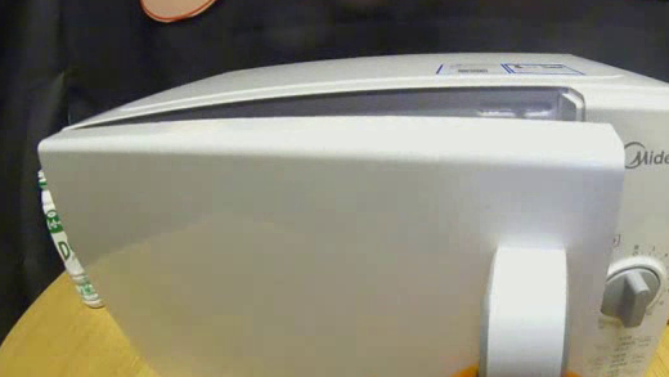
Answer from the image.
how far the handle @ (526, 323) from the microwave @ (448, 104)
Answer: ~0.117 metres
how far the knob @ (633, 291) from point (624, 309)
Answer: ~0.016 metres
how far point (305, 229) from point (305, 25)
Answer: ~0.591 metres
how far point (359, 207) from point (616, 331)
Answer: ~0.179 metres
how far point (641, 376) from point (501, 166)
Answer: ~0.239 metres
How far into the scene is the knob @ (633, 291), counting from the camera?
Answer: ~0.160 metres
